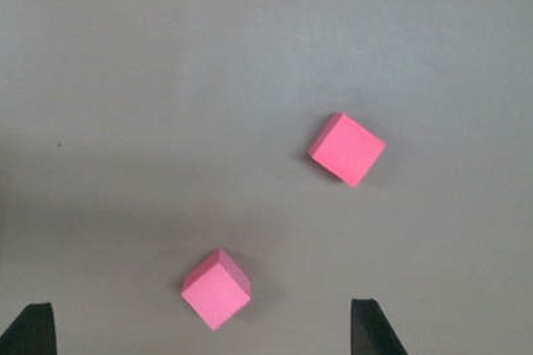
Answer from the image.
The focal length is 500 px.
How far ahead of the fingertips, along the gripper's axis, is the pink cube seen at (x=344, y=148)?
0.40 metres

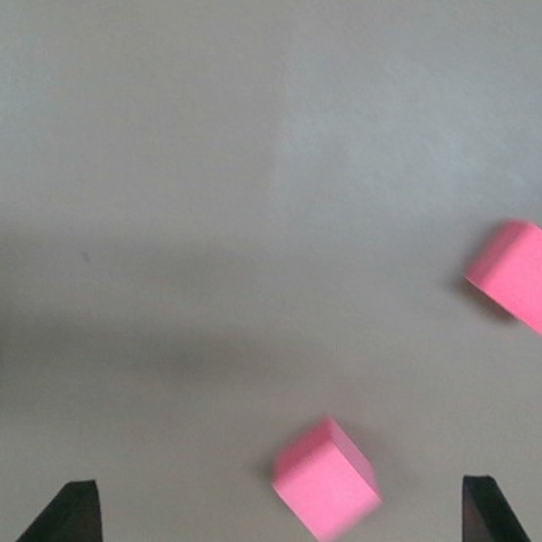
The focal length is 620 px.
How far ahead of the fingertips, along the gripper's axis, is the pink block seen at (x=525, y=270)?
0.29 metres

